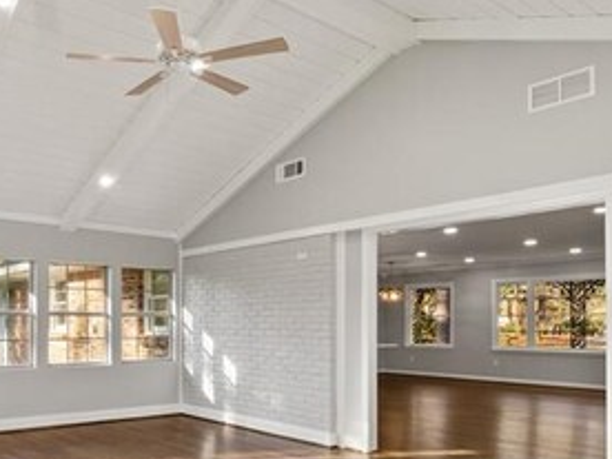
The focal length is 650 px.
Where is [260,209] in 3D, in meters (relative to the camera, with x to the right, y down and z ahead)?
(-0.58, -0.21, 7.91)

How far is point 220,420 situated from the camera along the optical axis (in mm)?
8099

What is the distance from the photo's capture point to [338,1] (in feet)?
18.2

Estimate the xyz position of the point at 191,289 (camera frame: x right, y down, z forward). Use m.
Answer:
(-1.58, 0.83, 8.79)

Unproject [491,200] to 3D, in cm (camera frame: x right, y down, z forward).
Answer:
(145, -19, 584)

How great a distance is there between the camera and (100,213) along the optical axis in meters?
7.84

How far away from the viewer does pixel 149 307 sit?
872 cm

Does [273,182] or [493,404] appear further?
[493,404]

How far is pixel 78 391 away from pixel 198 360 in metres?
1.67

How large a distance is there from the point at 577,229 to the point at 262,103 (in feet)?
19.6

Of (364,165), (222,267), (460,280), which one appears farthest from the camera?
(460,280)

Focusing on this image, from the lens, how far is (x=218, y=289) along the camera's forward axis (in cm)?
838

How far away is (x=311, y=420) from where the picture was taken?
23.1ft

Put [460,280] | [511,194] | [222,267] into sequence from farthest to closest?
[460,280], [222,267], [511,194]

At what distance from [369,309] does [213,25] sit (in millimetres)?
3185

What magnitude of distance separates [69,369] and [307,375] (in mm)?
3001

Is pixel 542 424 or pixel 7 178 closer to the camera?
pixel 7 178

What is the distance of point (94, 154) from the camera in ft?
21.8

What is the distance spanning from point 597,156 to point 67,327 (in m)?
5.85

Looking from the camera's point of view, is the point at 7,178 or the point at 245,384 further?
the point at 245,384

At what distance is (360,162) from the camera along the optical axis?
6.92 meters

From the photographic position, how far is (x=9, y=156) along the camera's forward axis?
245 inches

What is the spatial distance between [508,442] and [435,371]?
26.3 feet
